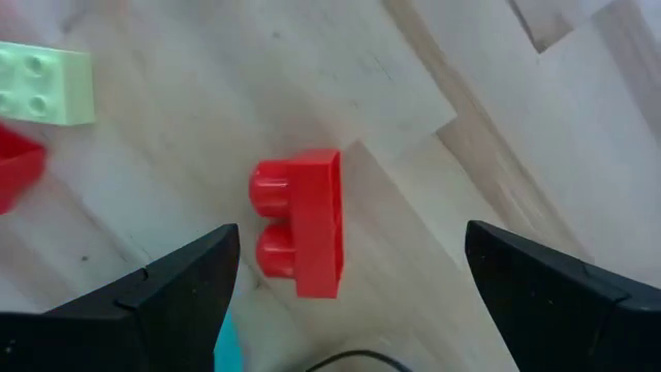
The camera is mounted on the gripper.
**Question:** State whether the small red brick near (301, 223) lies to the right or left of the pale green brick near (43, 85) as seen in the image. Return JSON.
**Answer:** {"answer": "right"}

**Question:** With respect to the picture, does the pale green brick near (43, 85) head down or up to reach the small red brick near (301, 223)? Return JSON.
**Answer:** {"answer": "down"}

